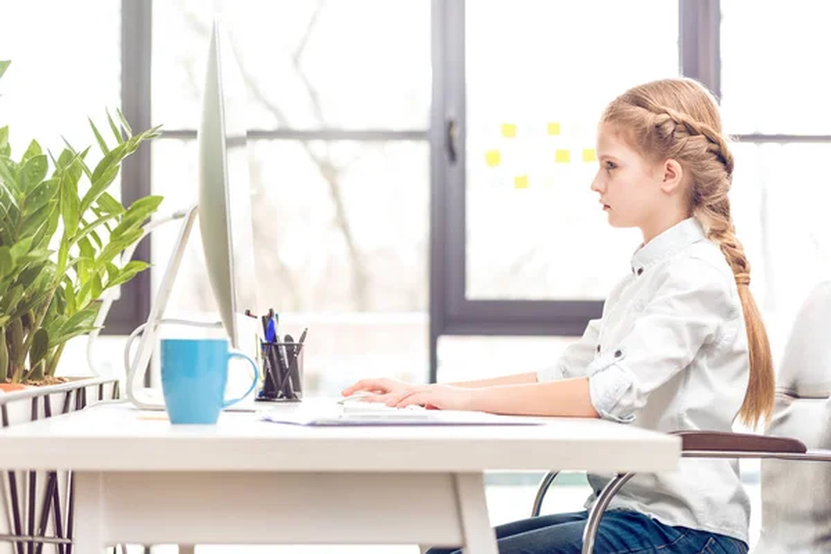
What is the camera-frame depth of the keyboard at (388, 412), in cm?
234.2
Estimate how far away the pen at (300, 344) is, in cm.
291.0
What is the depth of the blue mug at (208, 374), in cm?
215.7
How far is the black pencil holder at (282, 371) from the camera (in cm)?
287.0
